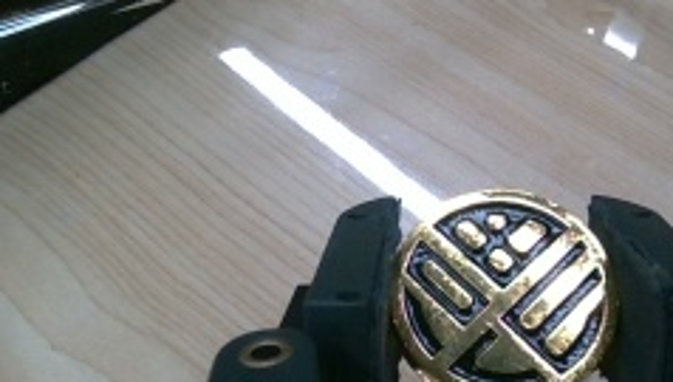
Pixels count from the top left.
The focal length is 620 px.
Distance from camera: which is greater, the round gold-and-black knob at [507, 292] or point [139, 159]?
point [139, 159]
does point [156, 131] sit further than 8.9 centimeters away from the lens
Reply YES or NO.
YES
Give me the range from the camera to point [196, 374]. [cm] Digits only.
15
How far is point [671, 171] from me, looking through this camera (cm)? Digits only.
16
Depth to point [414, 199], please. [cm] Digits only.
17
